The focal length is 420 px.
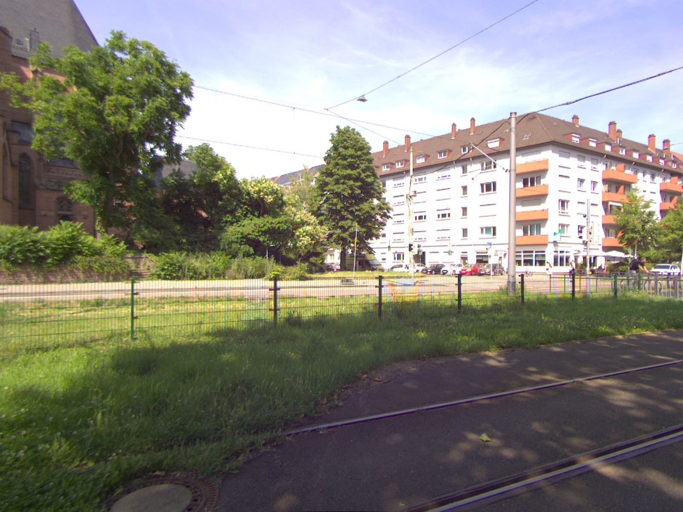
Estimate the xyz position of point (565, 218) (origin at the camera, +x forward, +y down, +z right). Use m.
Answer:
(52.12, -4.48, 27.85)

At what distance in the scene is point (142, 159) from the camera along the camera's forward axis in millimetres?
29350

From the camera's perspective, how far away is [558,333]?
7750mm

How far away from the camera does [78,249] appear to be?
25616mm

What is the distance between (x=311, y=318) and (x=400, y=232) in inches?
2328

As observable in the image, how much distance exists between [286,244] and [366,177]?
40.1 feet

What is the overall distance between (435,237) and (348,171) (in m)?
21.4

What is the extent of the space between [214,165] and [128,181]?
704 cm

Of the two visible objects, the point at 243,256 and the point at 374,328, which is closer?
the point at 374,328

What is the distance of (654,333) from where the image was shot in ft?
27.6

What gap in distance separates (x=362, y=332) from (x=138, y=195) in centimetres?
2855

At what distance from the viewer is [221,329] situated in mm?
8228

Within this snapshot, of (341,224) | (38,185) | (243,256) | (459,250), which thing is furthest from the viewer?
(459,250)

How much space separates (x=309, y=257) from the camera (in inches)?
2150

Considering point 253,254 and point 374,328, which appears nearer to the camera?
point 374,328

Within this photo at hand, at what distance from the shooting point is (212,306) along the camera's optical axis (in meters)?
13.0

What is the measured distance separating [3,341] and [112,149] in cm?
2751

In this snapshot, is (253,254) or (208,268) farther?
(253,254)

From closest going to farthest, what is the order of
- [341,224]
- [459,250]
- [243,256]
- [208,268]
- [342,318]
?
[342,318], [208,268], [243,256], [341,224], [459,250]

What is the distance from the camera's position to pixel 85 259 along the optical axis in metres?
25.5

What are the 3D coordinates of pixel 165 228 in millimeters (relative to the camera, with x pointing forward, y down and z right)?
(34101, -2102, -14220)

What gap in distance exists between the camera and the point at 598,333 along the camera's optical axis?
320 inches

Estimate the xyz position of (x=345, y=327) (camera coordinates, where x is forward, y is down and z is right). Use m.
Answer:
(8.61, 1.42, 0.08)
